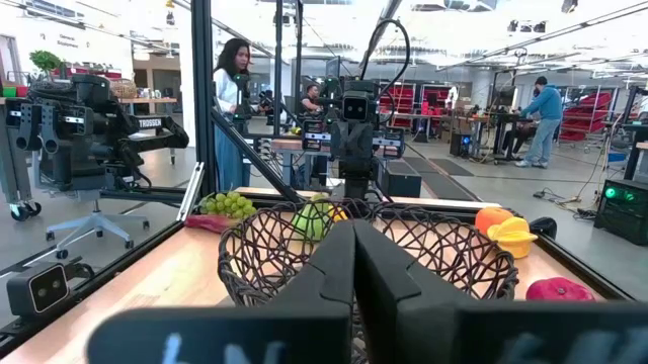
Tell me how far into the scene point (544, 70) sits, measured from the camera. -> Point (544, 70) sits about 17.7 feet away.
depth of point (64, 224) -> Roughly 8.4 feet.
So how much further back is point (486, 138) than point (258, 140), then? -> 11.7 feet farther.
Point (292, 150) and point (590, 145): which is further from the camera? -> Probably point (590, 145).
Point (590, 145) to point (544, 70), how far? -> 5.2 feet or so.
